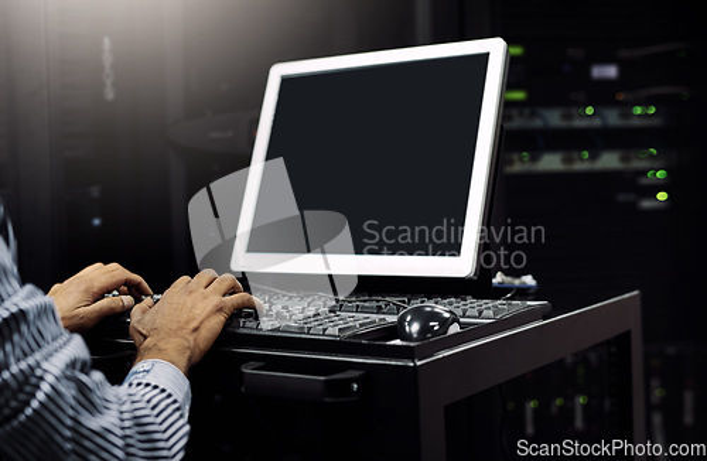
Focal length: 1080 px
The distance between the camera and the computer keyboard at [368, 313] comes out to 4.4 ft.
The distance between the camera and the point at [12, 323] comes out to 3.5 ft.
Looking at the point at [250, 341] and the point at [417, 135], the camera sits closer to the point at [250, 341].
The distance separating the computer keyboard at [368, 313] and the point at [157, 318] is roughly 0.9 ft.
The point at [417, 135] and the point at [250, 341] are 1.6 ft apart.
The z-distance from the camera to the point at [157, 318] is 4.1 ft.
